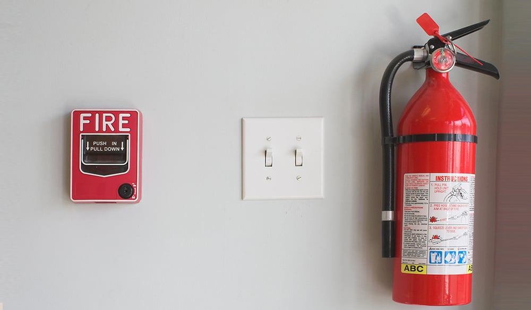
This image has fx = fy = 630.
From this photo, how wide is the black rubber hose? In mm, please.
16 millimetres
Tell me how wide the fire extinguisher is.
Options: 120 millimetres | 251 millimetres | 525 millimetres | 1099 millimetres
120 millimetres
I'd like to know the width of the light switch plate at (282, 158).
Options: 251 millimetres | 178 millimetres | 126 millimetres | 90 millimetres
126 millimetres
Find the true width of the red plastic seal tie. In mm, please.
16 millimetres
